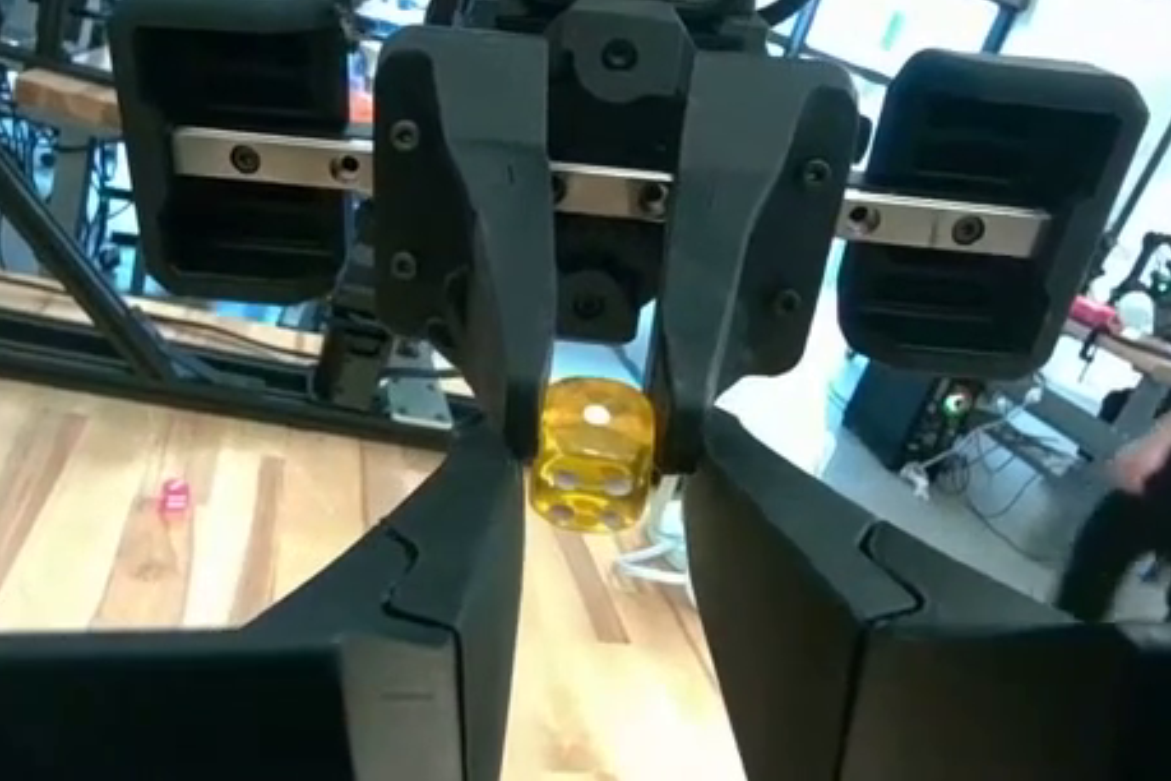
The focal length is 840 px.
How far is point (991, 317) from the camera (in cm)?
16.9
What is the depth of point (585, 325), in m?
0.17
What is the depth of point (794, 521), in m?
0.07
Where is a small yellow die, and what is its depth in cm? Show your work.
Position in the image: (590, 455)
Edges: (586, 532), (606, 378)
Apparent span = √((606 − 586)² + (532 − 378)²) = 155 px
Physical span ≈ 1.8 cm
Depth = focal length × physical span / apparent span = 840 × 1.8 / 155 = 9.8 cm
